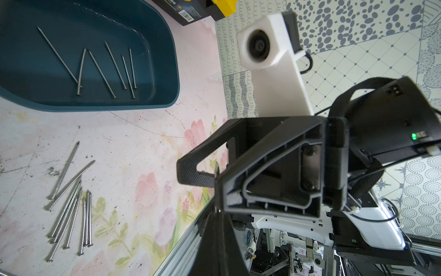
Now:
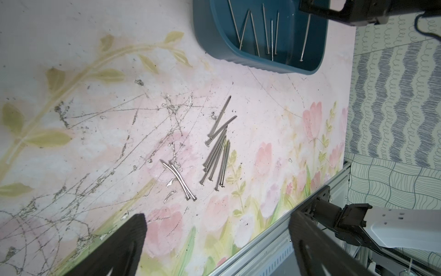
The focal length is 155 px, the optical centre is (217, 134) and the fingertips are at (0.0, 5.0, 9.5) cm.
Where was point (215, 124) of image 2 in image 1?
[58, 180]
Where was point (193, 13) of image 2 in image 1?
out of view
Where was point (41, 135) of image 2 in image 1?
out of view
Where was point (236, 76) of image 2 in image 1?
[82, 119]
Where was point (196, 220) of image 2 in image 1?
out of view
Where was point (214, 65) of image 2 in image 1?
[39, 113]
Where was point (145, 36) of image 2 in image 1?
out of view
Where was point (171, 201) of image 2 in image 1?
out of view
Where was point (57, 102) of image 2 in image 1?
out of view
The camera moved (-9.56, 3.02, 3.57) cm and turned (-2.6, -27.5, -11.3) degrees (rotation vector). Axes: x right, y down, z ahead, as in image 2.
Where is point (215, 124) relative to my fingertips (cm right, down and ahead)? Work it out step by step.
Same point in image 1: (58, 180)
Lens distortion: small
Without the rotation = (58, 180) rotated by (2.6, 27.5, 11.3) degrees = (163, 144)
Parallax in x = 163 - 215 = -52 px
Pixels from centre = 163 - 217 = -54 px
Depth = (focal length * move right - pixels from centre * move ahead) / parallax = (155 * (-9.56) - (-54) * 3.57) / (-52) = (-1481.8 - (-192.78)) / (-52) = -1289.02 / (-52) = 24.8 cm
Right of the camera = (x - centre x) * depth / focal length = (215 - 217) * 24.8 / 155 = -0.3 cm
Down from the camera = (y - centre y) * depth / focal length = (124 - 134) * 24.8 / 155 = -1.6 cm
Offset = (right, down, depth) - fingertips = (-0.3, -1.6, 24.8) - (0.0, 5.0, 9.5) = (-0.3, -6.6, 15.3) cm
Would the fingertips close on that exact spot? no
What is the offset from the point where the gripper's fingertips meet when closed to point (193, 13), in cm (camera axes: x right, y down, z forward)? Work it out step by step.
Same point in image 1: out of view, so can't triangulate
Depth ≈ 19.7 cm
Right of the camera ≈ -3.1 cm
Down from the camera ≈ -14.4 cm
Offset = (right, down, depth) - fingertips = (-3.1, -14.4, 19.7) - (0.0, 5.0, 9.5) = (-3.1, -19.4, 10.2) cm
Would the fingertips close on that exact spot? no
